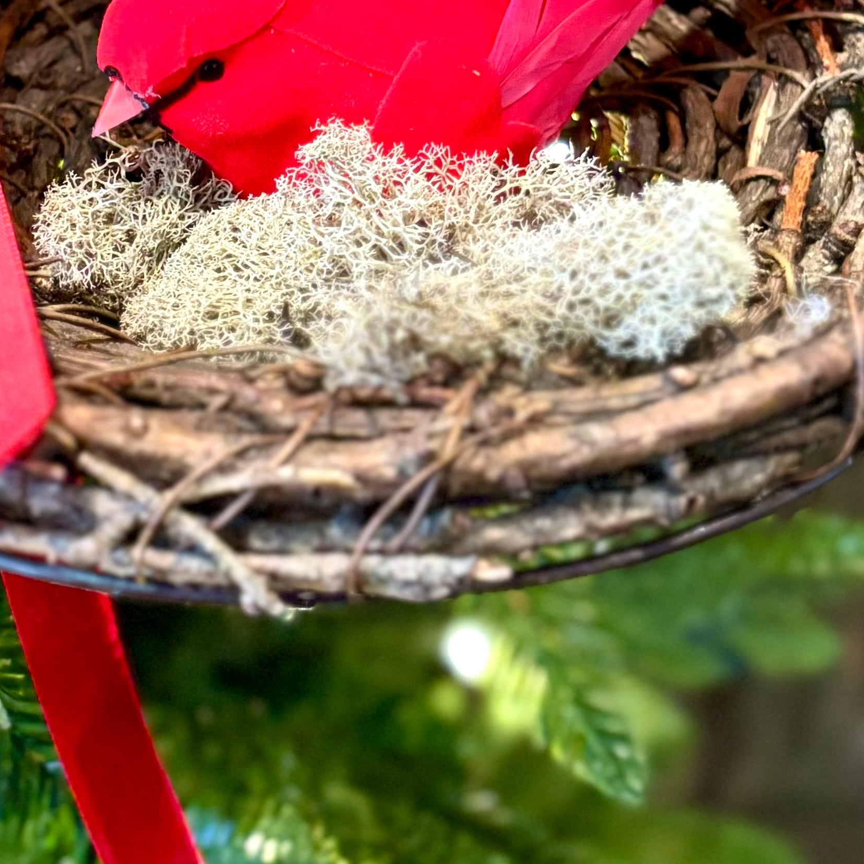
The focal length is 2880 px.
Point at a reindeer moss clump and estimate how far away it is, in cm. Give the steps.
Position in the image: (397, 260)
Endpoints: (37, 246), (751, 273)
Apparent size = √((751 − 37)² + (273 − 246)²) = 715 px
Actual size ≈ 10.8 cm
Depth = focal length × actual size ÷ apparent size = 2880 × 10.8 ÷ 715 = 43.5 cm
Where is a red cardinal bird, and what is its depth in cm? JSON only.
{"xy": [435, 9], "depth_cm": 46.8}
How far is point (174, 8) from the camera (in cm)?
46.0
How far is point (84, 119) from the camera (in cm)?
49.7
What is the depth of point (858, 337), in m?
0.397
